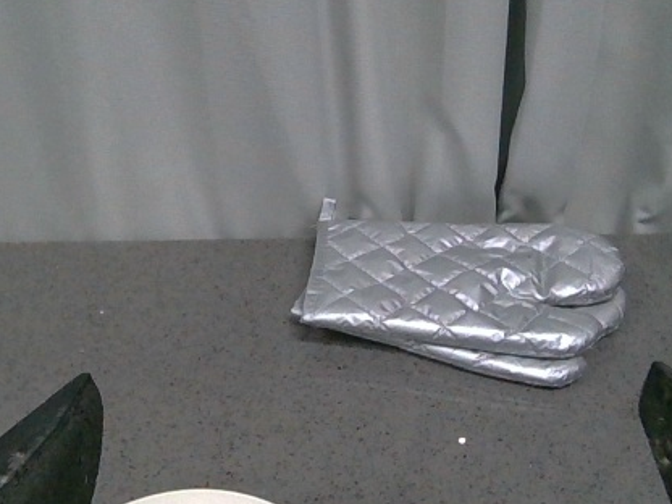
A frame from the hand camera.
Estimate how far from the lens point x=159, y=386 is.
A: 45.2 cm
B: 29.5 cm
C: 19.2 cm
A
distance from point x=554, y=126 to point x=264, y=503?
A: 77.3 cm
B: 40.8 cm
B
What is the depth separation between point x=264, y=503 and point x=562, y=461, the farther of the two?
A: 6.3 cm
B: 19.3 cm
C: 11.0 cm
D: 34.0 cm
A
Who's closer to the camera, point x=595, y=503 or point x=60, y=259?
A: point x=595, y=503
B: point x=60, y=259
A
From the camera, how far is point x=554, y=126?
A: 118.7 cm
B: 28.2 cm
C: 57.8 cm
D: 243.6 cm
C
